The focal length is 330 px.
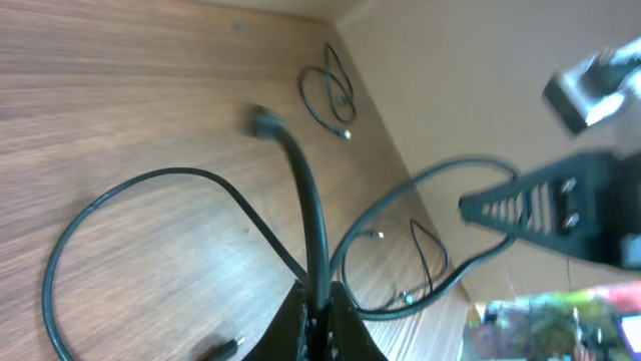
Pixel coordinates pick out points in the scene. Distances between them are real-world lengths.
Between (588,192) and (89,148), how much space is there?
1.274 ft

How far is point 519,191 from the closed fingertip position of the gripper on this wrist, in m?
0.178

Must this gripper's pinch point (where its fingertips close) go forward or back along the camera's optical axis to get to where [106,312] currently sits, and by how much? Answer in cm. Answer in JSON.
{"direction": "forward", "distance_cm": 17.0}

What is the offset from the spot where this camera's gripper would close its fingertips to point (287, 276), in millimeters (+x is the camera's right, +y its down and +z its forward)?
(-42, 89, 326)

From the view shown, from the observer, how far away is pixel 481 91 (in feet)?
2.196

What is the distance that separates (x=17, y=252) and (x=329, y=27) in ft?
2.314

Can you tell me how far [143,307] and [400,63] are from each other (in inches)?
26.76

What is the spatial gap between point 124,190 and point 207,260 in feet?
0.354

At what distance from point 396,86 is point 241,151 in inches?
18.40

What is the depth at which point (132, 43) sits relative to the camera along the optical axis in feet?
1.202

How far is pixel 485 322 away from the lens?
229.0 centimetres

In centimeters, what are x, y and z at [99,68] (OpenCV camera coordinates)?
(-22.7, -11.5, 32.9)

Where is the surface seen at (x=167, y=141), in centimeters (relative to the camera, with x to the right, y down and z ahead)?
(-17.0, -4.4, 35.8)

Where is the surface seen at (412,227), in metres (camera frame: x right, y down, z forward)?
(0.204, 0.102, 0.728)

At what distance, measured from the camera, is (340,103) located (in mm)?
674

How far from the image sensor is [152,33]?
39.1cm

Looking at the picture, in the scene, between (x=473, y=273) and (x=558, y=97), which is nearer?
(x=558, y=97)

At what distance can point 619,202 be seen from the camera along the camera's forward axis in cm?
18.1

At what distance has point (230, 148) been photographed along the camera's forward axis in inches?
16.57

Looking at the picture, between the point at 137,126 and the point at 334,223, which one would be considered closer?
the point at 137,126

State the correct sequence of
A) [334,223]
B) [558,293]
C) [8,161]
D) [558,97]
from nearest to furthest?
1. [558,97]
2. [8,161]
3. [334,223]
4. [558,293]

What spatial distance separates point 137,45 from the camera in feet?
1.216

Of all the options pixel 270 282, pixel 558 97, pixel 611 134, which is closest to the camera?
pixel 558 97

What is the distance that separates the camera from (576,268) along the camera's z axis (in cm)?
68.2

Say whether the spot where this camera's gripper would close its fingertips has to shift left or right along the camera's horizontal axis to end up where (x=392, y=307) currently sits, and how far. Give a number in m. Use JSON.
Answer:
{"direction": "right", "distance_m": 0.126}

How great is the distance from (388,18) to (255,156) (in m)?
0.489

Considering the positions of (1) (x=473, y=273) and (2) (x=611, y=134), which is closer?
(2) (x=611, y=134)
